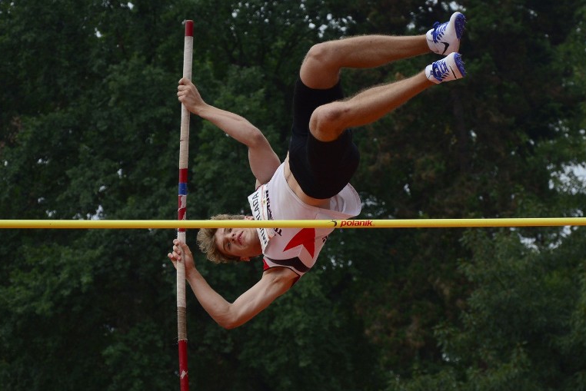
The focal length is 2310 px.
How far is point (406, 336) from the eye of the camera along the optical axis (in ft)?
131

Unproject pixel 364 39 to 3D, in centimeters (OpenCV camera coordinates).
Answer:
(34, -74, 1094)

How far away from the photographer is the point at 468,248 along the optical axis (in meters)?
40.1

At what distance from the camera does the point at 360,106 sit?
1052 cm

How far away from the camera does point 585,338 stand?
32.8m

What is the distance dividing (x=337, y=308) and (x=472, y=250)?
628 centimetres

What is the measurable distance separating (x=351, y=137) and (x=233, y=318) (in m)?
1.33

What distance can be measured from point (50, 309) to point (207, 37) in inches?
337

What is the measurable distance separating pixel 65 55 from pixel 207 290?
1184 inches

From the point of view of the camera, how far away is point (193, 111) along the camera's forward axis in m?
13.0

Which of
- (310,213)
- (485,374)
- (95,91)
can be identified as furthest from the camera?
(95,91)

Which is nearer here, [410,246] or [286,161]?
[286,161]

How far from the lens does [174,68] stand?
42.9 meters

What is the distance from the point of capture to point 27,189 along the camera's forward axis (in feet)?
134

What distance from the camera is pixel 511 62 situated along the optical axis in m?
43.5

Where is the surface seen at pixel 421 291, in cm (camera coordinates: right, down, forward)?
(230, 171, 4125)

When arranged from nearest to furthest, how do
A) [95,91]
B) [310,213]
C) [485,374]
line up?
[310,213] → [485,374] → [95,91]

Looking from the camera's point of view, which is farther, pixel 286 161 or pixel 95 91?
pixel 95 91

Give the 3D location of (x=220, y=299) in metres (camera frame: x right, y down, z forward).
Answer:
(-0.39, 0.55, 12.27)

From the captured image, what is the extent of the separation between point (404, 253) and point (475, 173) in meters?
2.85

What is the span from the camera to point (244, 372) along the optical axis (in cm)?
3960

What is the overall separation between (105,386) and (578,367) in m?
8.82
